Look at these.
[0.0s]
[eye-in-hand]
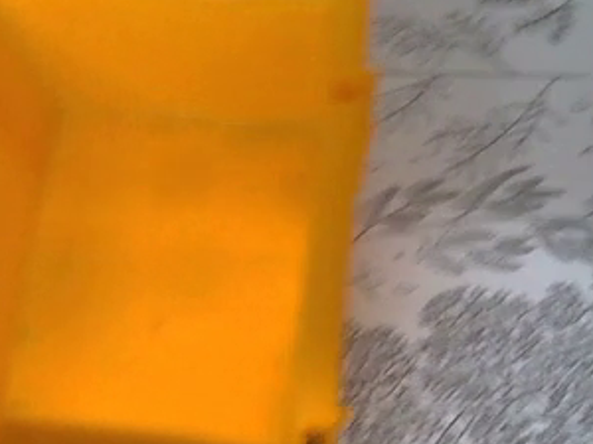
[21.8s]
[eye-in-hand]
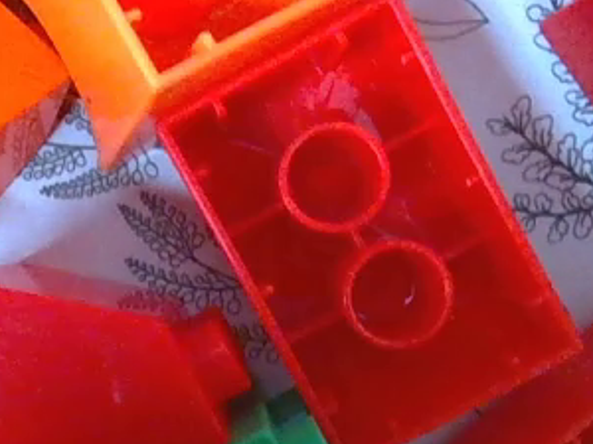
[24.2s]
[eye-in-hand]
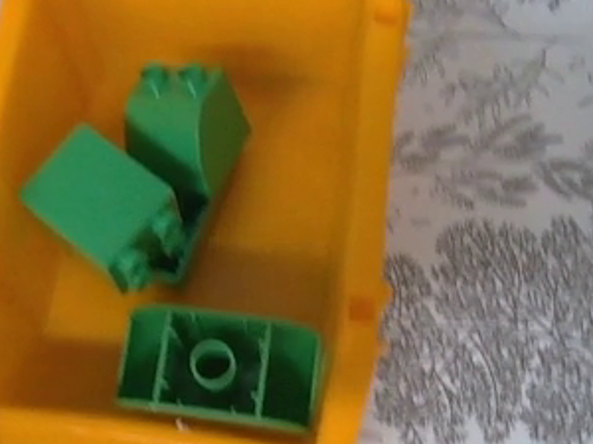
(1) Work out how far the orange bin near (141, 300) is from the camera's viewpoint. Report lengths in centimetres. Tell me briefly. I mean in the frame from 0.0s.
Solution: I'd say 26.2 cm.
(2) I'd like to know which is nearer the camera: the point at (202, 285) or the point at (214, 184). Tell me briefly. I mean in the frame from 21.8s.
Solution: The point at (214, 184) is in front.
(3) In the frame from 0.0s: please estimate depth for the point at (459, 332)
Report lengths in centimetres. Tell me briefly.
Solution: It's 26.1 cm away.
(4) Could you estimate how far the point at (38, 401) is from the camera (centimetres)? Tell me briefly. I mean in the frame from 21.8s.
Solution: Roughly 8.1 cm from the viewpoint.
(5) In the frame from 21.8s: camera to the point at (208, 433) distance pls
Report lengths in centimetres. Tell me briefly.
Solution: 8.3 cm or so.
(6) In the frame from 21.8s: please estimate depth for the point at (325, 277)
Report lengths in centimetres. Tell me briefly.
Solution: Roughly 9.5 cm.
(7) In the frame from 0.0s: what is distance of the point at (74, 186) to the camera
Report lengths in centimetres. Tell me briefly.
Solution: Maybe 27.5 cm.
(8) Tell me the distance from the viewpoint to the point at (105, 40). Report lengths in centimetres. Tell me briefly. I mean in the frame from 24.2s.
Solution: It's 28.5 cm away.
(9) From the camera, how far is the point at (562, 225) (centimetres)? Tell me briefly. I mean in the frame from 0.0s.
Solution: It's roughly 27.2 cm from the lens.
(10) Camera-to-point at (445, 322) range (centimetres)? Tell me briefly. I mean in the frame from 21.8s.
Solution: About 9.4 cm.
